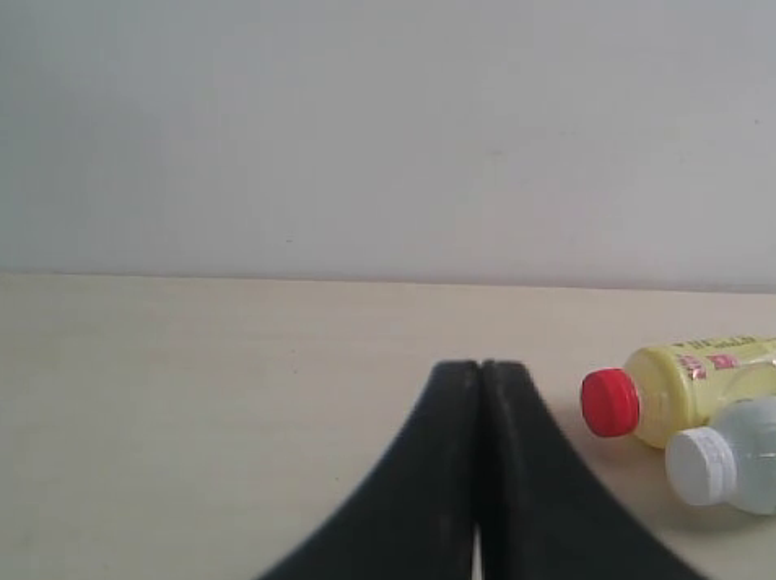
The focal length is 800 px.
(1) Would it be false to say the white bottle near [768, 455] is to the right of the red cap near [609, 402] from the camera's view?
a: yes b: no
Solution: b: no
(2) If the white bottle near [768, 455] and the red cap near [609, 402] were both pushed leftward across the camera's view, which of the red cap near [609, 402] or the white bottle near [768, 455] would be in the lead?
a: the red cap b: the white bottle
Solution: a: the red cap
